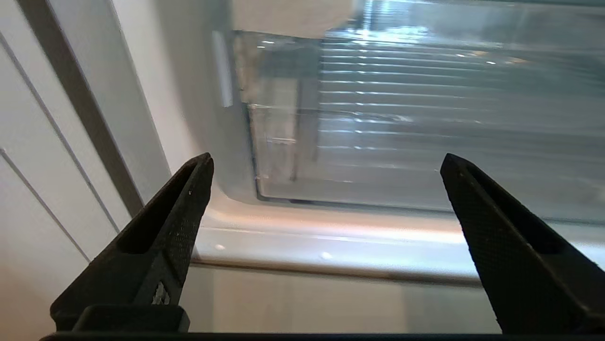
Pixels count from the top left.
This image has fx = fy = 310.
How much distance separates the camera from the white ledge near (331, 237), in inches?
Around 8.7 inches
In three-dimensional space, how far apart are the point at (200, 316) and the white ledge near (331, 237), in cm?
Around 10.4 centimeters
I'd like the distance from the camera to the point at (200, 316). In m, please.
Around 0.206 meters
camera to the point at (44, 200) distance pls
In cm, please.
Around 24.5 centimeters
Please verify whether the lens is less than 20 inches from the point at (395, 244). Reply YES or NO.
YES
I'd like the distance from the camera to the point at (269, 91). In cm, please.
Around 16.0 centimeters
